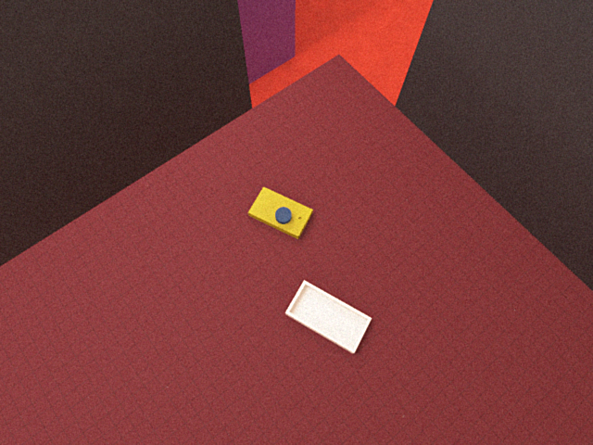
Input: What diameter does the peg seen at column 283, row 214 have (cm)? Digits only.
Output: 2.3
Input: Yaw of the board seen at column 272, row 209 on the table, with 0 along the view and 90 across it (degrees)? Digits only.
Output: 65
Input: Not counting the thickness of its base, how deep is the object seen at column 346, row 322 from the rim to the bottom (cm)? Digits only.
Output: 1.0
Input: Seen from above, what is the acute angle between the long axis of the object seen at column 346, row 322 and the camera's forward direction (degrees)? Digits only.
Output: 62
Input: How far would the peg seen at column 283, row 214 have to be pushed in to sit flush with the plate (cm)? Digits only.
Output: 0.9
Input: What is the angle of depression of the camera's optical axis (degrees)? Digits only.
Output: 68
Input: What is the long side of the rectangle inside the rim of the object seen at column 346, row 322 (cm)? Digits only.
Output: 9.1
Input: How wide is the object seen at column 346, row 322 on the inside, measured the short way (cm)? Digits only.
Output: 4.2
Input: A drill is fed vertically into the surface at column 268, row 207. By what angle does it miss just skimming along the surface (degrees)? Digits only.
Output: 90
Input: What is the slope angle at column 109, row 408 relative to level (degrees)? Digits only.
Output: 0
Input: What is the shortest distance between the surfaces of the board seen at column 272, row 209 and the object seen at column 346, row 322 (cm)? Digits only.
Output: 6.2
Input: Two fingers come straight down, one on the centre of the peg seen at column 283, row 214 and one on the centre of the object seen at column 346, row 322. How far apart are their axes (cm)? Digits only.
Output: 14.7
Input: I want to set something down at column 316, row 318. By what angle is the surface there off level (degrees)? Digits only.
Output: 0
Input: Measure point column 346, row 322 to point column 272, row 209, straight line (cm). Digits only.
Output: 18.2
